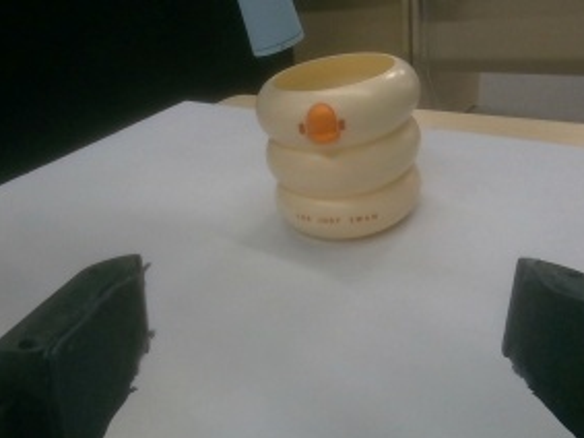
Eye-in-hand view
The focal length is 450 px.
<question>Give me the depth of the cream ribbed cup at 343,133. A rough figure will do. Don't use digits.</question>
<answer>Ten inches.</answer>
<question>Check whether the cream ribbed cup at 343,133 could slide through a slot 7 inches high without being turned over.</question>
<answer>Yep.</answer>
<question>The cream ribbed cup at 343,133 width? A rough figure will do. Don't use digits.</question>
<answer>Four inches.</answer>
